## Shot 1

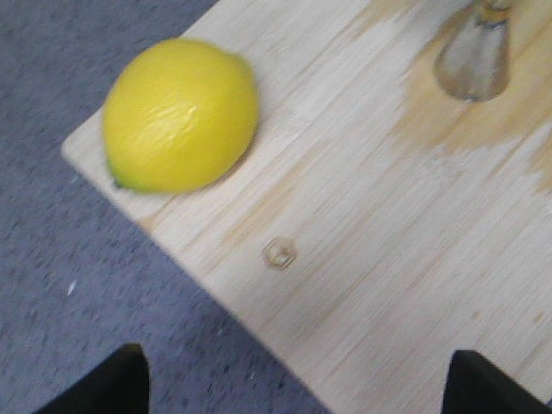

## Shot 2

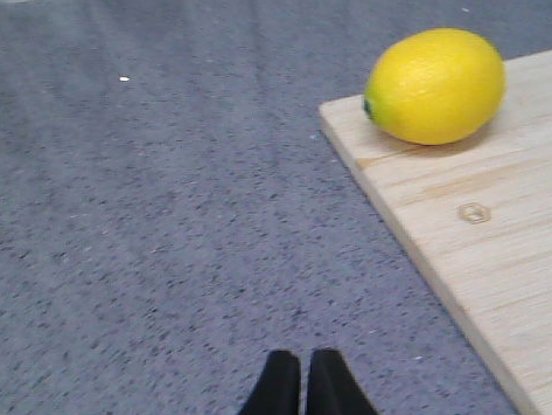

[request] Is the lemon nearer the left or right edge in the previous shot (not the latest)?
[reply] Left.
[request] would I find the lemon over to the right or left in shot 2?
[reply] Right.
